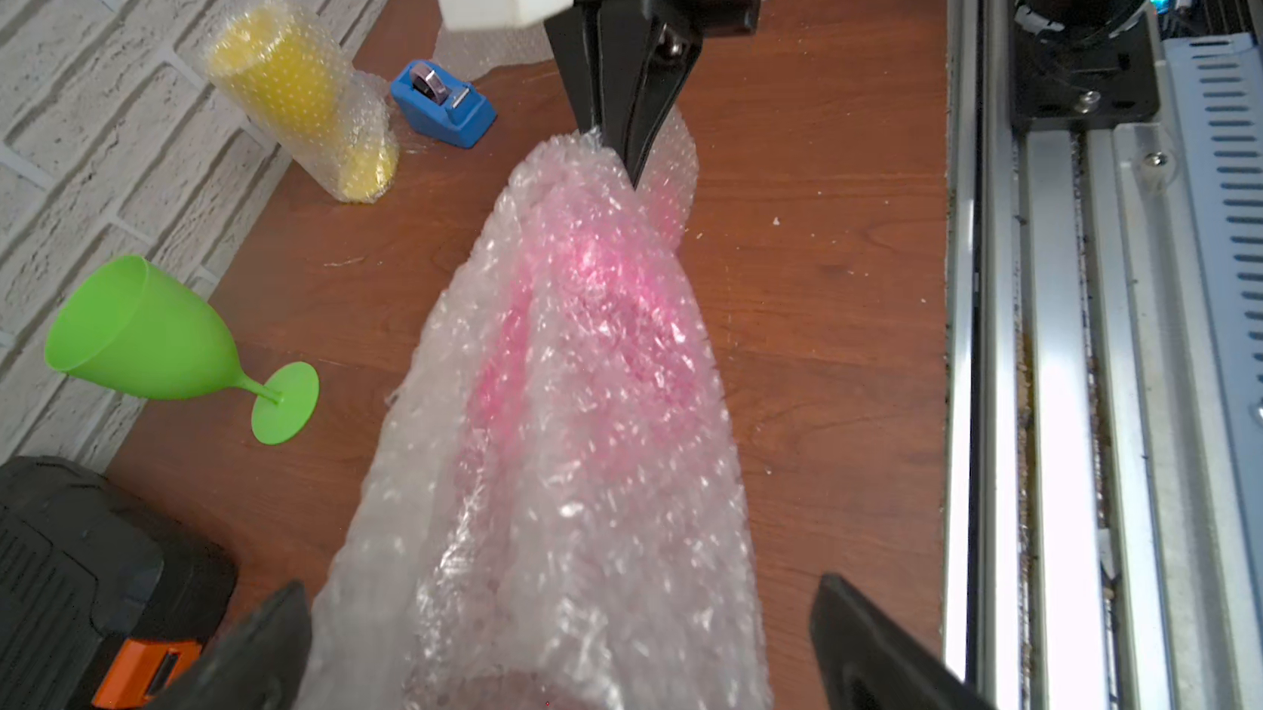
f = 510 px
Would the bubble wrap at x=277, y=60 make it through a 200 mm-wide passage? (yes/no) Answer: Yes
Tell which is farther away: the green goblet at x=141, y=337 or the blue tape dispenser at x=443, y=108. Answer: It would be the blue tape dispenser.
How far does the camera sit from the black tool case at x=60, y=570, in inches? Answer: Depth: 14.1 in.
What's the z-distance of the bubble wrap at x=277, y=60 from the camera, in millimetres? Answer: I'd say 440 mm.
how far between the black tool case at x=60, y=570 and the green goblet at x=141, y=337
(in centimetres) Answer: Estimated: 17.7 cm.
